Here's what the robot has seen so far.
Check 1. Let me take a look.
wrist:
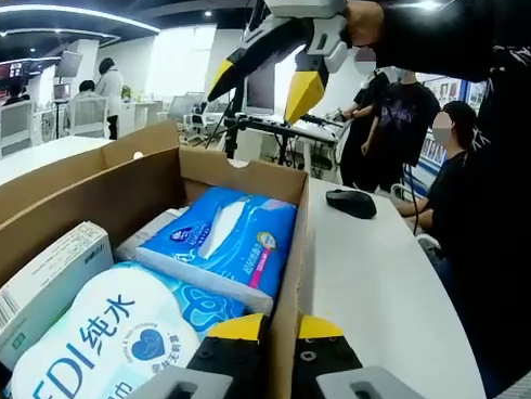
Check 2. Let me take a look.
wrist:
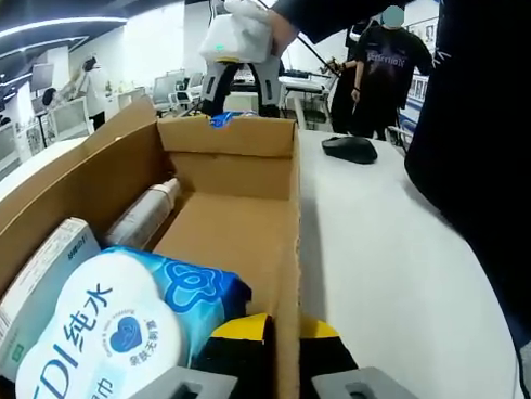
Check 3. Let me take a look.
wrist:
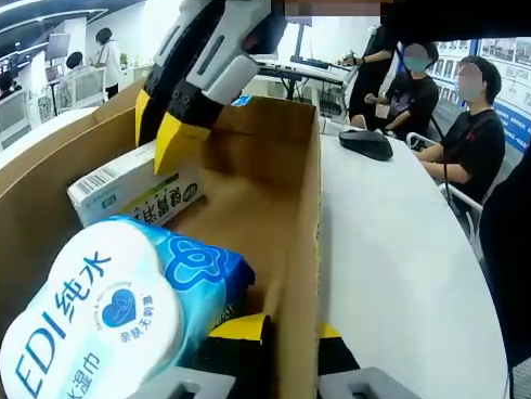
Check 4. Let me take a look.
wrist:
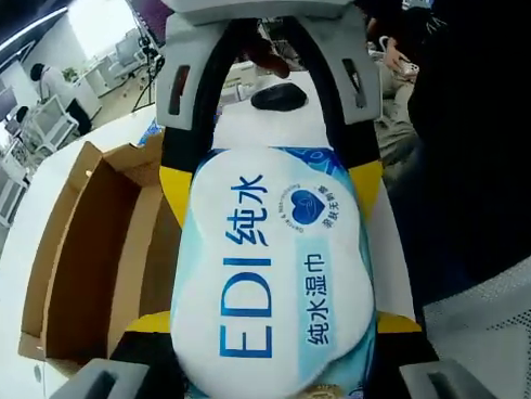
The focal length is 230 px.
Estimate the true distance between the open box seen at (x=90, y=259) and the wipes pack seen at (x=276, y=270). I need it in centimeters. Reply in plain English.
Straight-line distance, the open box seen at (x=90, y=259) to the wipes pack seen at (x=276, y=270): 27.4 cm.

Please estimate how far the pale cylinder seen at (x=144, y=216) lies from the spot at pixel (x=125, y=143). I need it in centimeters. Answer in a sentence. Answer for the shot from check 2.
The distance from the pale cylinder seen at (x=144, y=216) to the spot at pixel (x=125, y=143) is 6.8 cm.

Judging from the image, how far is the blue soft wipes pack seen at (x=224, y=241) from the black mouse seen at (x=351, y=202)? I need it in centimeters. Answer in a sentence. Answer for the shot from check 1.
In the real scene, the blue soft wipes pack seen at (x=224, y=241) and the black mouse seen at (x=351, y=202) are separated by 29.0 cm, point to point.

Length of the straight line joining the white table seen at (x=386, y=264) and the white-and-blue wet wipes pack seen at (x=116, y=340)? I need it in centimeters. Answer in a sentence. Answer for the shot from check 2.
From the white table seen at (x=386, y=264) to the white-and-blue wet wipes pack seen at (x=116, y=340) it is 19.9 cm.

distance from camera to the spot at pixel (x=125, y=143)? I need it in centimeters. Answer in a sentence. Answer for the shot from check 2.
Judging by eye, the spot at pixel (x=125, y=143) is 17.4 cm from the camera.

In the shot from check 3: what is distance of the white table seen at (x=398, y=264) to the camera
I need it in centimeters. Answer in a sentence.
The distance between the lens and the white table seen at (x=398, y=264) is 16.8 cm.

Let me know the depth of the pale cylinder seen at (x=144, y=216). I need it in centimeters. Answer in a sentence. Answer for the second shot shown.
Along the camera's viewing axis, the pale cylinder seen at (x=144, y=216) is 17.7 cm out.

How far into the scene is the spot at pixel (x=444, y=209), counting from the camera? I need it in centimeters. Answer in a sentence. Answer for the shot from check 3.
The spot at pixel (x=444, y=209) sits 25.0 cm from the camera.

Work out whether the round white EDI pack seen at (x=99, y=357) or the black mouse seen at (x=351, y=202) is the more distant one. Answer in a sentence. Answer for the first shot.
Between the round white EDI pack seen at (x=99, y=357) and the black mouse seen at (x=351, y=202), the one lying at greater depth is the black mouse.

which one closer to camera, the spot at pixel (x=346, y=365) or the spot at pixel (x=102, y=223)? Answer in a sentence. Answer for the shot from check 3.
The spot at pixel (x=346, y=365) and the spot at pixel (x=102, y=223) differ in depth, and the closer of them is the spot at pixel (x=346, y=365).

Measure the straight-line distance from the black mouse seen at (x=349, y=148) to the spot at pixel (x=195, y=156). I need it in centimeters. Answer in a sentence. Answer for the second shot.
The segment joining the black mouse seen at (x=349, y=148) and the spot at pixel (x=195, y=156) has a length of 25.0 cm.

